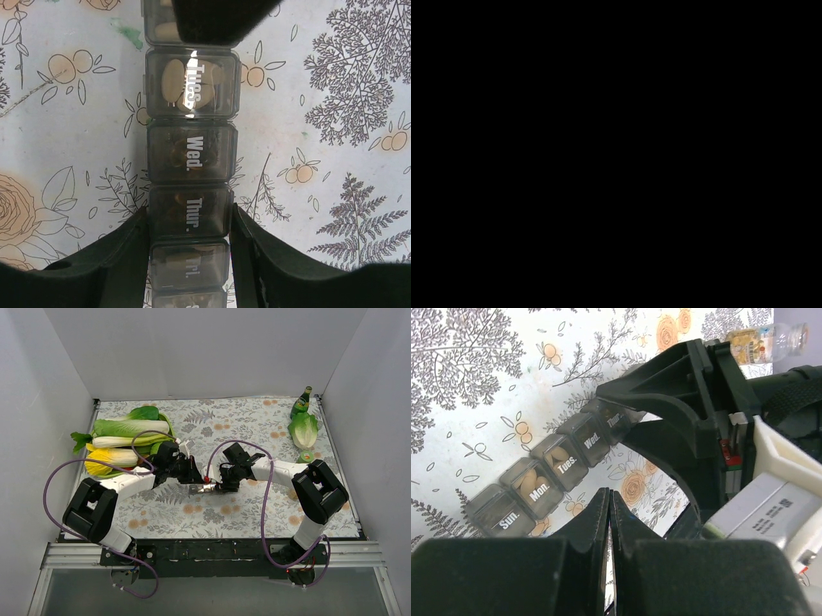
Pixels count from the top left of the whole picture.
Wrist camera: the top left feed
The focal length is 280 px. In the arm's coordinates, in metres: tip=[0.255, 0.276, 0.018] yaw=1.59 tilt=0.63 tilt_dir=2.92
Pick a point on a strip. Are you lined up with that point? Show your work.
Strip: at (190, 158)
Where the gripper would land if lowered vertically: (191, 212)
Gap right in the image ≈ -0.003 m
Gap up in the image ≈ 0.032 m
Image right, in the arm's axes = (cos(yaw), sin(yaw)) = (cos(1.59), sin(1.59)) = (-0.019, 1.000)
Image up, in the arm's axes = (-sin(yaw), cos(yaw)) = (-1.000, -0.019)
Move = gap right * image right + gap up * image up = -0.003 * (-0.019, 1.000) + 0.032 * (-1.000, -0.019) = (-0.032, -0.004) m
Target = tip + move = (0.255, 0.276) + (-0.032, -0.004) = (0.223, 0.272) m
Distance to move = sqrt((-0.032)^2 + (-0.004)^2) = 0.032 m
Lined up (within 0.02 m)? 0.032 >= 0.02, so no
